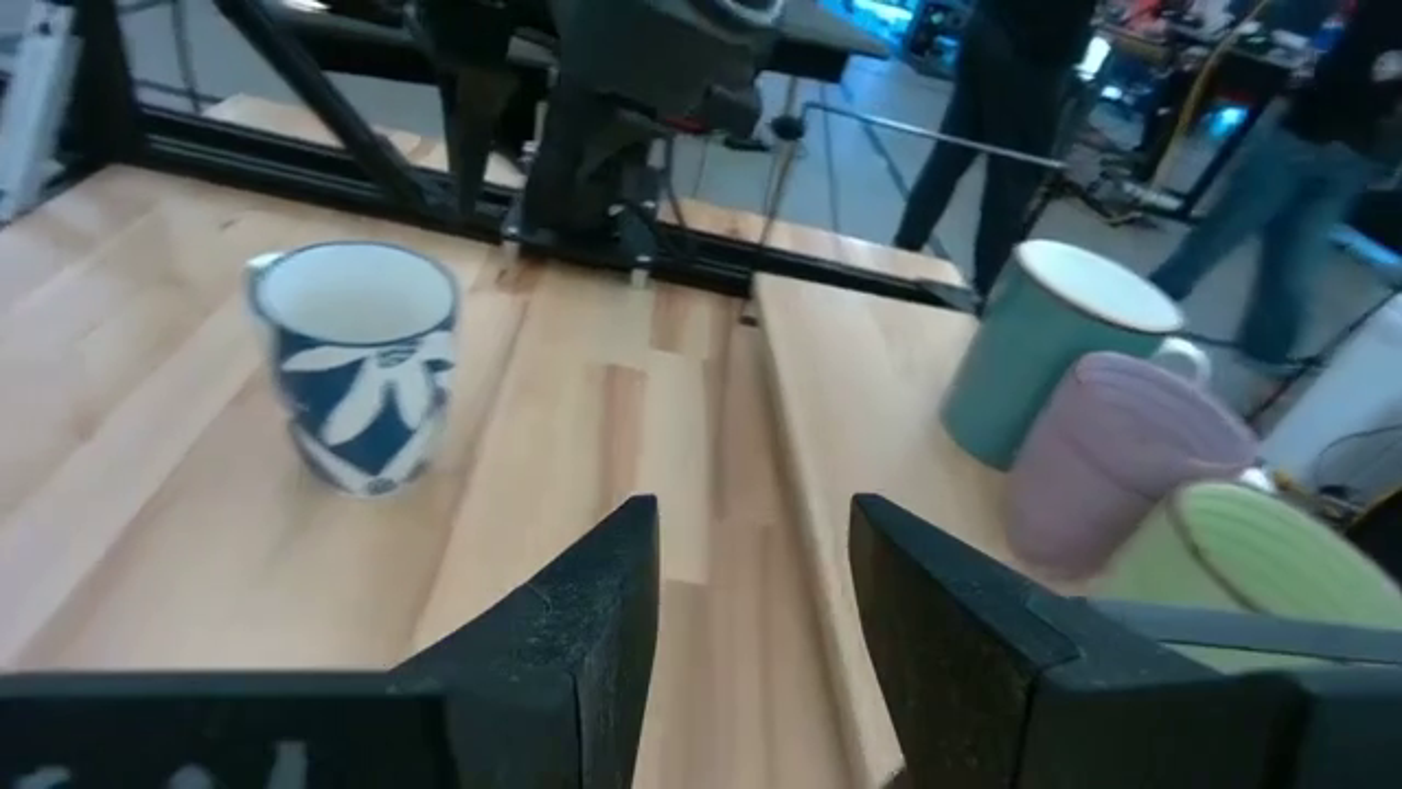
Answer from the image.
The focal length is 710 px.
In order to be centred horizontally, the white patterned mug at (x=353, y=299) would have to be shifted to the right.
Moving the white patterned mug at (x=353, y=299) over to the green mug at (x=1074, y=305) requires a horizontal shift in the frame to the right.
